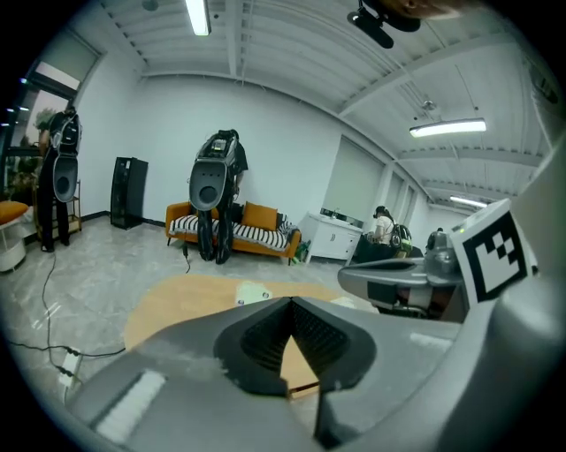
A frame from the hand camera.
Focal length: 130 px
Depth of the flat box at <252, 297> from the viewer, in meters? Answer in JSON.
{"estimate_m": 0.53}
Roughly how much farther back than the surface at <276, 269> is the surface at <279, 181>, in meters? Answer in JSON.
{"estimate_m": 0.39}
At what distance from the camera does the surface at <218, 299> appear, in meters? Answer in JSON.
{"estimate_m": 0.46}
how far between the flat box at <252, 297> and the surface at <279, 181>
In meters, please. Answer in JSON.
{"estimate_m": 1.87}
From where this photo was taken, how far away is the surface at <250, 154>, in meters? Answer in JSON.
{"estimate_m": 1.83}
What distance separates the surface at <320, 114> from the camera, in meters? Answer in JSON.
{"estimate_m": 1.86}
